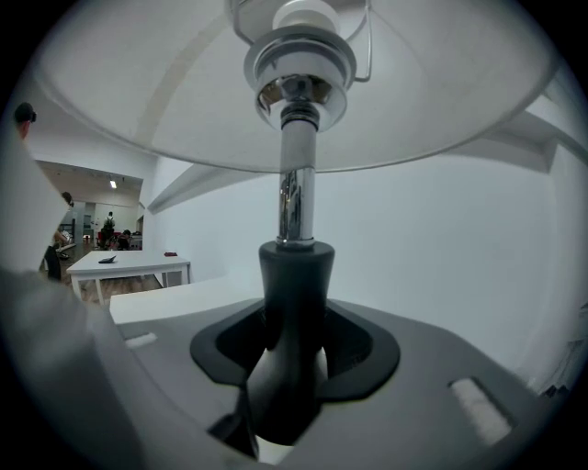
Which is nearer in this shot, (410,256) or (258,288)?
(410,256)

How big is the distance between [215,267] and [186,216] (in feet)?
2.273

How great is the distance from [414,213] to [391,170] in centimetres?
15.7

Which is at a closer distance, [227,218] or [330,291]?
[330,291]

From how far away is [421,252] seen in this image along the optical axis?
335 millimetres

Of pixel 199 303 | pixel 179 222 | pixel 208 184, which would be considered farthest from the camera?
pixel 179 222

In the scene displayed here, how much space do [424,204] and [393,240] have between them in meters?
0.152

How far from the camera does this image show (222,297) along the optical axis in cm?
48.1

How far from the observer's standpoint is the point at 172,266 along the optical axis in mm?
888

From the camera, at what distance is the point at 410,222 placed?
354mm

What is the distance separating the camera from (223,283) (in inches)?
25.02

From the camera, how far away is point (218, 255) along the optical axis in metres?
0.807

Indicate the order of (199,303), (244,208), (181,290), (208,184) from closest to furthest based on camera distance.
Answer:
1. (199,303)
2. (181,290)
3. (244,208)
4. (208,184)

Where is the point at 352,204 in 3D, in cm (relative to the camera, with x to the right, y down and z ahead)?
(18.6, -9.4, 44.2)

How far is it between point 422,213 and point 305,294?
0.470m

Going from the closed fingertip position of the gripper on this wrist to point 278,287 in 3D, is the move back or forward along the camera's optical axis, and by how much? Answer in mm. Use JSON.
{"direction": "back", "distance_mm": 34}

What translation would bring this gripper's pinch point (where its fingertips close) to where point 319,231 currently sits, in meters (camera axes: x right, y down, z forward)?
(0.088, -0.055, 0.388)

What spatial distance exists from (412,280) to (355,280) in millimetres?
186

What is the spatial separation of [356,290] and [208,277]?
3.109 feet

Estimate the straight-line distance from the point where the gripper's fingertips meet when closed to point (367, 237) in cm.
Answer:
39.0

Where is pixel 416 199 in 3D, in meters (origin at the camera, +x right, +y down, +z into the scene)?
(0.370, -0.101, 0.344)

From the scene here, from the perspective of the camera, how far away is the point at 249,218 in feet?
2.250

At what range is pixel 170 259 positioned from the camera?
0.995 m

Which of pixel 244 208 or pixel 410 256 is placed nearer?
pixel 410 256

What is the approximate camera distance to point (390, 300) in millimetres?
369

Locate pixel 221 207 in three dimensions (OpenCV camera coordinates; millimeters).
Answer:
(-473, -155, 809)

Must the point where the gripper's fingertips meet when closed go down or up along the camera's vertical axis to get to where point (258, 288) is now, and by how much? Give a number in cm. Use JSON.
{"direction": "down", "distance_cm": 21.1}
